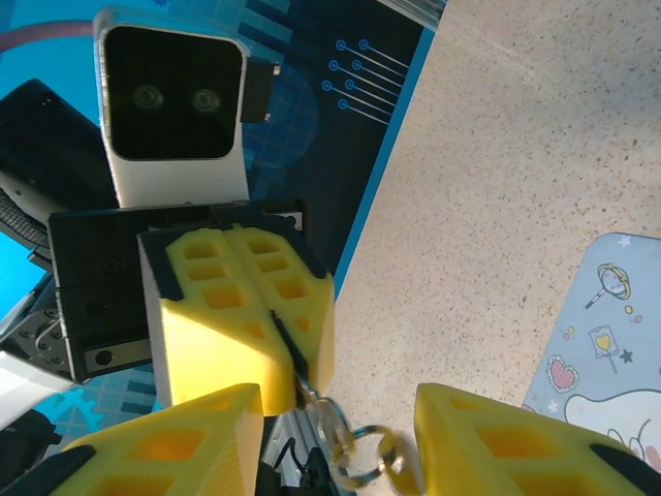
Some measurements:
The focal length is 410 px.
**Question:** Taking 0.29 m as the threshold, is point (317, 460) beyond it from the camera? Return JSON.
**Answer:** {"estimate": true}

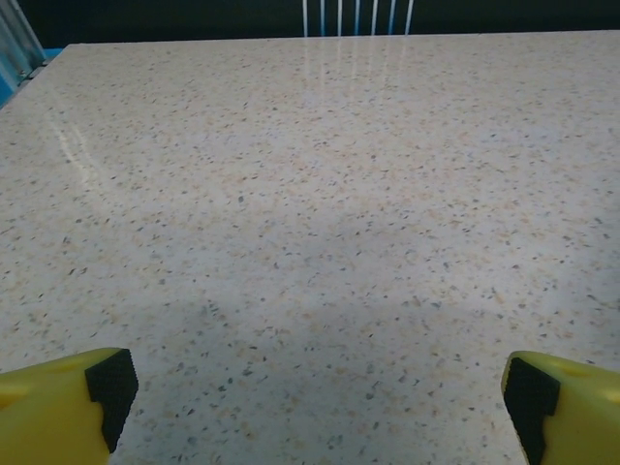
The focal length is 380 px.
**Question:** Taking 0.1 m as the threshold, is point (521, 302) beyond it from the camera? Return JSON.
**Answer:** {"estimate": true}

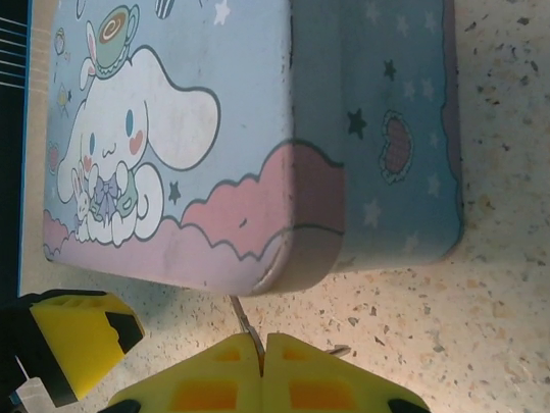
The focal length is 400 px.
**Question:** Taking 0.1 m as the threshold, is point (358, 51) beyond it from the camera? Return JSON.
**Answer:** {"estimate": false}

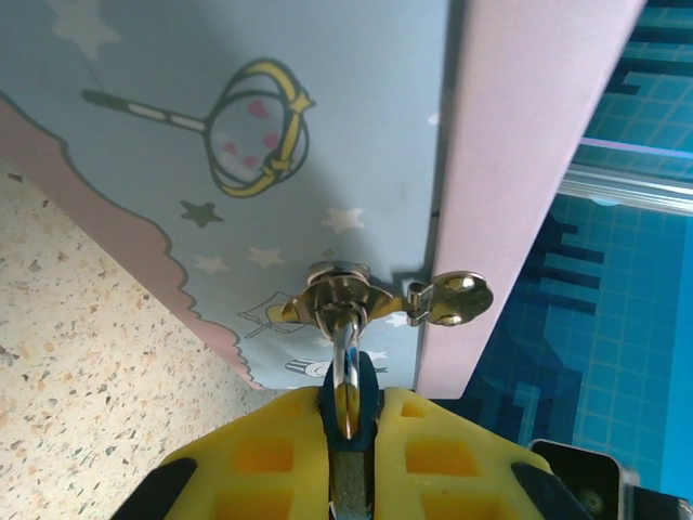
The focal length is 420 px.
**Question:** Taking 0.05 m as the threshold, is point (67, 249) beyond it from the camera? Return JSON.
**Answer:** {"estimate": true}

